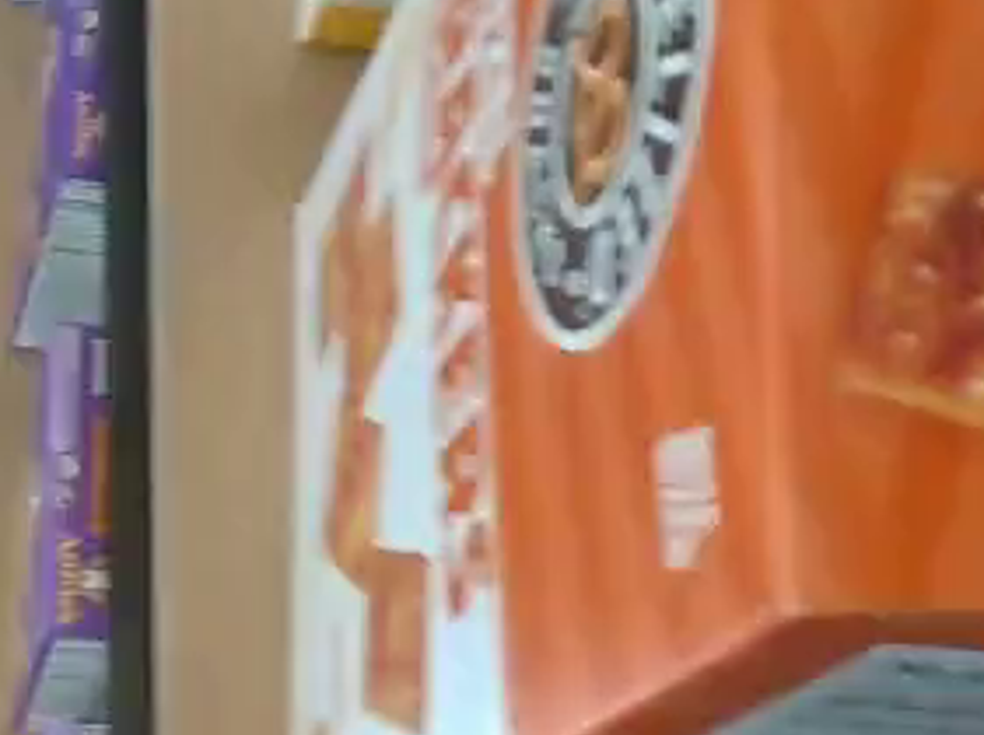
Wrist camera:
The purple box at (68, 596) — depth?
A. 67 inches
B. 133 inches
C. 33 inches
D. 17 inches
C
